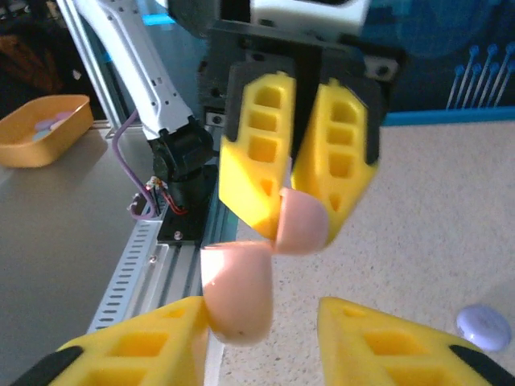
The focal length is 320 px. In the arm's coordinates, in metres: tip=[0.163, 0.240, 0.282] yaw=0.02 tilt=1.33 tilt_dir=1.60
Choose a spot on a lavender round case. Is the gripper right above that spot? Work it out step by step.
Lavender round case: at (483, 321)
Where the gripper would land: (263, 313)
Offset right in the picture ≈ 0.227 m
Offset up in the picture ≈ 0.122 m, ignoring height (the point only appears below the landing spot because of the viewpoint)
Picture right, in the arm's axes = (cos(yaw), sin(yaw)) = (cos(0.02), sin(0.02)) = (1.000, 0.020)
Picture up, in the arm's axes = (-sin(yaw), cos(yaw)) = (-0.020, 1.000)
Move = offset right · picture right + offset up · picture up = 0.227 · (1.000, 0.020) + 0.122 · (-0.020, 1.000) = (0.225, 0.127) m
New position = tip + move = (0.163, 0.240) + (0.225, 0.127) = (0.388, 0.367) m
Length of the move = √(0.225² + 0.127²) = 0.258 m
Lined up (within 0.02 m)? 0.258 ≥ 0.02, so no
